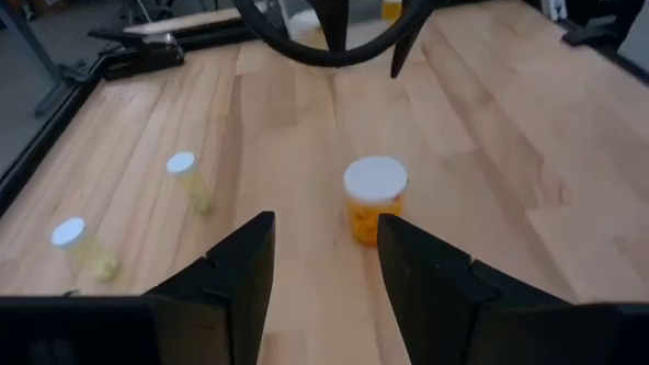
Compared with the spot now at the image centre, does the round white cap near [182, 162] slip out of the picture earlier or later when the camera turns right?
earlier
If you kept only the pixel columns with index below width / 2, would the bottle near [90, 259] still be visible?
yes
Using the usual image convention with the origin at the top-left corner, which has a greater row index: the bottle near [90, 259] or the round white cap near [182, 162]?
the bottle
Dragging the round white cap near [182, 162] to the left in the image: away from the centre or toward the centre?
away from the centre
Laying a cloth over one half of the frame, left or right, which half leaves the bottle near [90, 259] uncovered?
right
